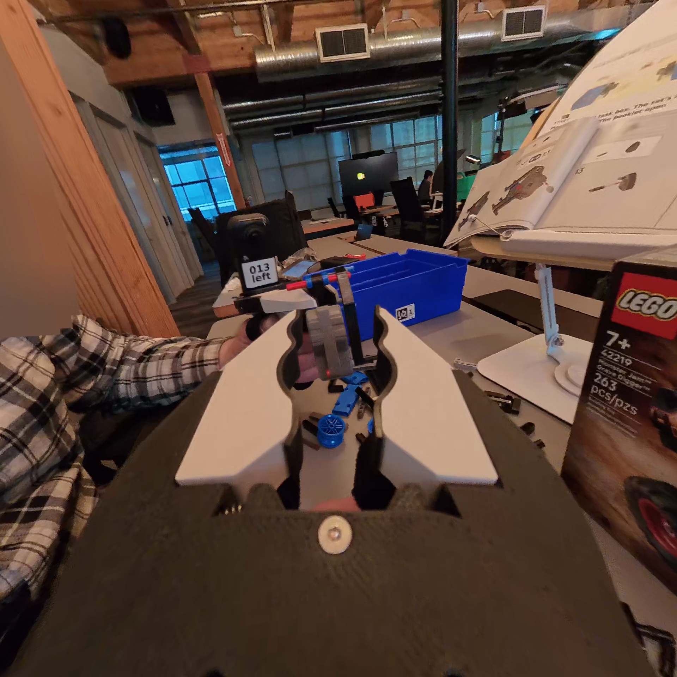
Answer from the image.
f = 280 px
[INFO] the spot at pixel (104, 503) range from camera: 6 centimeters
[INFO] true distance the spot at pixel (650, 397) to the spot at pixel (656, 539): 9 centimeters
[INFO] camera distance difference the spot at pixel (384, 239) vs the spot at pixel (656, 539): 118 centimeters
[INFO] depth reading for the spot at pixel (450, 117): 94 centimeters
[INFO] Euclidean distance the spot at pixel (384, 239) to the spot at pixel (104, 503): 142 centimeters
[INFO] the spot at pixel (650, 397) camera distance: 16 centimeters
[INFO] depth reading for the spot at pixel (231, 175): 446 centimeters
